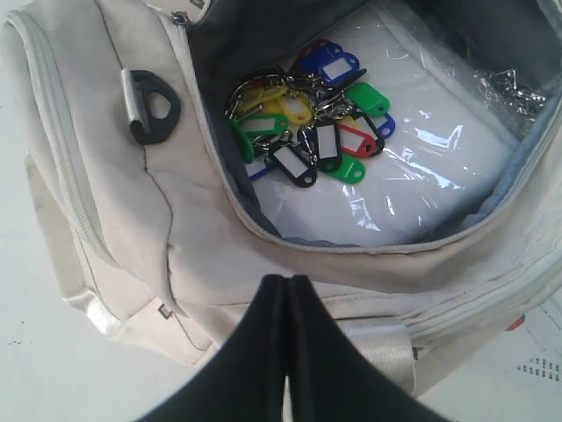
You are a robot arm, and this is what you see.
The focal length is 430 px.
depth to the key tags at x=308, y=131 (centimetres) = 39.1
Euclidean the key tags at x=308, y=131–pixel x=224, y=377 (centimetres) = 33.3
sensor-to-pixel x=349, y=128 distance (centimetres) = 38.7
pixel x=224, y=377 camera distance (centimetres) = 7.1
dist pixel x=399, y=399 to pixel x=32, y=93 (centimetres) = 18.7
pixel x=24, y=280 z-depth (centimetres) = 37.5
